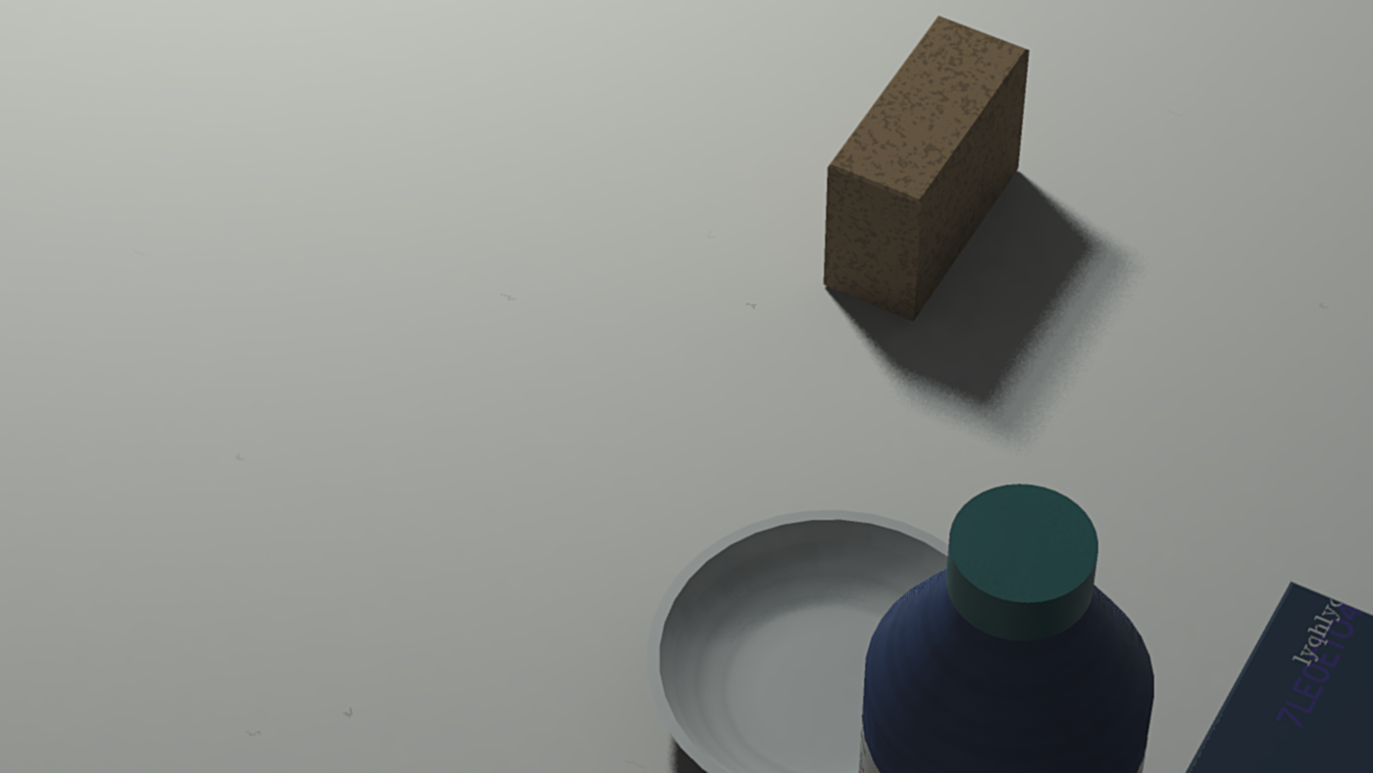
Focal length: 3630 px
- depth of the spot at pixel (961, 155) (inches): 37
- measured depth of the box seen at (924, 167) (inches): 37
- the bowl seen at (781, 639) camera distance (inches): 35
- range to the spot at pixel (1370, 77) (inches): 40
